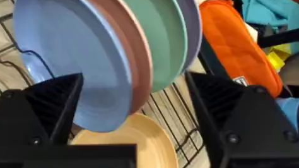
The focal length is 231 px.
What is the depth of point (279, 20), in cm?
154.2
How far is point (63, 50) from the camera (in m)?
0.252
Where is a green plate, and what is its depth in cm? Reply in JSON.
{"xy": [147, 11], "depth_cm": 26.9}
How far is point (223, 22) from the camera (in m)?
0.414
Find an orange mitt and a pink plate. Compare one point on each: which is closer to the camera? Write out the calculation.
Orange mitt: at (242, 43), depth ≈ 41.1 cm
Pink plate: at (115, 17), depth ≈ 23.4 cm
Depths: 23.4 < 41.1
Closer: pink plate
